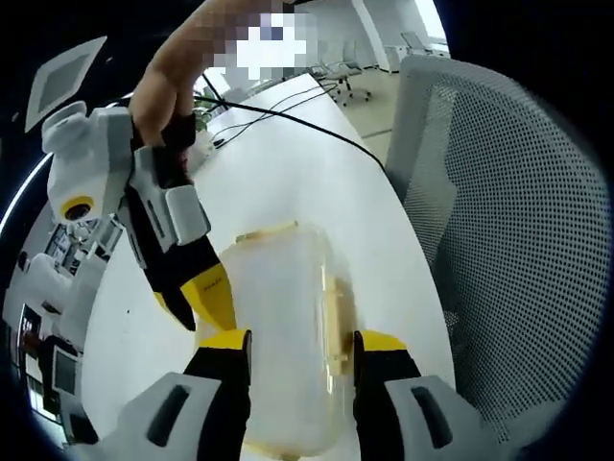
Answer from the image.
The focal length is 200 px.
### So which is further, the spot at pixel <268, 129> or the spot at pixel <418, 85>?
the spot at pixel <268, 129>

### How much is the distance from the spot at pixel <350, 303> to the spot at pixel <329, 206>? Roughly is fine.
approx. 14 centimetres

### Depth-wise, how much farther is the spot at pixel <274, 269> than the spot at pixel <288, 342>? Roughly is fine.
approx. 6 centimetres

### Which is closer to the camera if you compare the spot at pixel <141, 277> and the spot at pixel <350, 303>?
the spot at pixel <350, 303>

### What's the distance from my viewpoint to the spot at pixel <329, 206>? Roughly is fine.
approx. 27 centimetres

